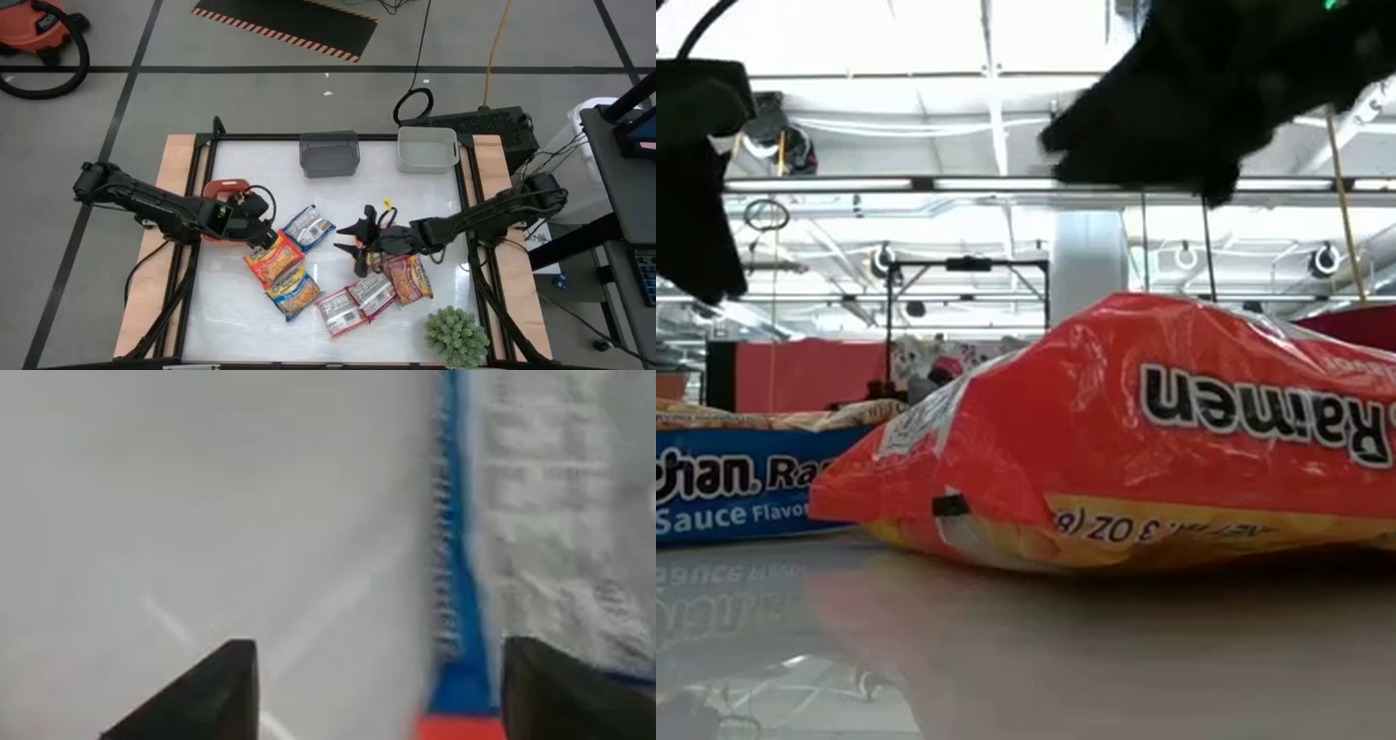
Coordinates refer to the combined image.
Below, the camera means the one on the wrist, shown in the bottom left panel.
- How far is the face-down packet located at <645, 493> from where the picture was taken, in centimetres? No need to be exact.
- around 20cm
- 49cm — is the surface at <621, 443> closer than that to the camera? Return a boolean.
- true
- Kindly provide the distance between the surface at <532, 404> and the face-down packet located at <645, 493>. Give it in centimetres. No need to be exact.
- around 4cm
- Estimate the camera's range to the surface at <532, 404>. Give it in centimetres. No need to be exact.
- around 21cm
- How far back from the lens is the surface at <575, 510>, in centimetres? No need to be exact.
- around 20cm
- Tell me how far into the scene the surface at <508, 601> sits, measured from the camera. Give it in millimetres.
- around 203mm
